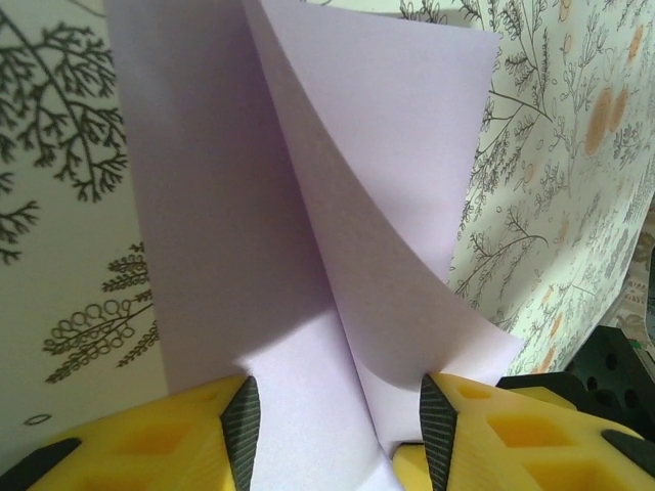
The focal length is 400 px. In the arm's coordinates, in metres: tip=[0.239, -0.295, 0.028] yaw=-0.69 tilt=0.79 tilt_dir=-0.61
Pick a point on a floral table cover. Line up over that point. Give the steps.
Floral table cover: at (62, 153)
Going straight down, the gripper lands at: (296, 363)
Gap right in the picture: about -0.039 m
Gap up in the picture: about 0.060 m
Picture right, in the arm's axes = (cos(yaw), sin(yaw)) = (cos(-0.69), sin(-0.69)) = (0.771, -0.637)
Picture up, in the arm's axes = (-sin(yaw), cos(yaw)) = (0.637, 0.771)
Move = gap right * picture right + gap up * picture up = -0.039 * (0.771, -0.637) + 0.060 * (0.637, 0.771) = (0.008, 0.071) m
Goal = tip + move = (0.239, -0.295) + (0.008, 0.071) = (0.247, -0.224) m
Length of the move = sqrt(0.008^2 + 0.071^2) = 0.071 m
Lined up to begin with (within 0.02 m)? 0.071 >= 0.02, so no
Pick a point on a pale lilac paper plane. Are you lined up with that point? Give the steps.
Pale lilac paper plane: at (216, 225)
Going straight down, the gripper lands at: (296, 363)
Gap right in the picture: about -0.018 m
Gap up in the picture: about 0.044 m
Picture right, in the arm's axes = (cos(yaw), sin(yaw)) = (cos(-0.69), sin(-0.69)) = (0.771, -0.637)
Picture up, in the arm's axes = (-sin(yaw), cos(yaw)) = (0.637, 0.771)
Move = gap right * picture right + gap up * picture up = -0.018 * (0.771, -0.637) + 0.044 * (0.637, 0.771) = (0.014, 0.045) m
Goal = tip + move = (0.239, -0.295) + (0.014, 0.045) = (0.253, -0.250) m
Length of the move = sqrt(0.014^2 + 0.045^2) = 0.047 m
Lined up (within 0.02 m)? 0.047 >= 0.02, so no
